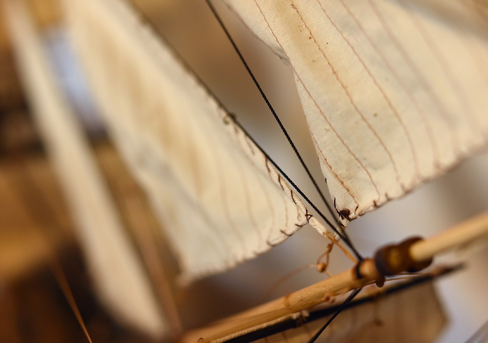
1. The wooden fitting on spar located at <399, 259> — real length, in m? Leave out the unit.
0.012
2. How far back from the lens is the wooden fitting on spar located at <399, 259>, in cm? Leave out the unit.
10.5
